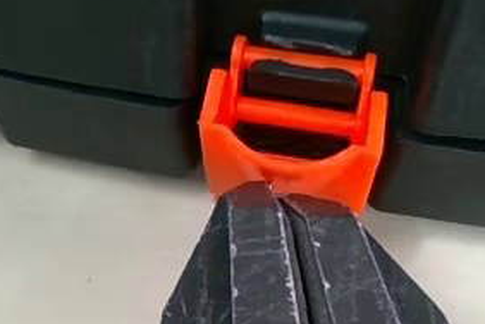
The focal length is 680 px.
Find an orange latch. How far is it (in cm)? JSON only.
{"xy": [246, 128], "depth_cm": 11.0}
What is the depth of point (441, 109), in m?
0.103
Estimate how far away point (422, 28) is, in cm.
10.3
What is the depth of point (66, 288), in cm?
12.8
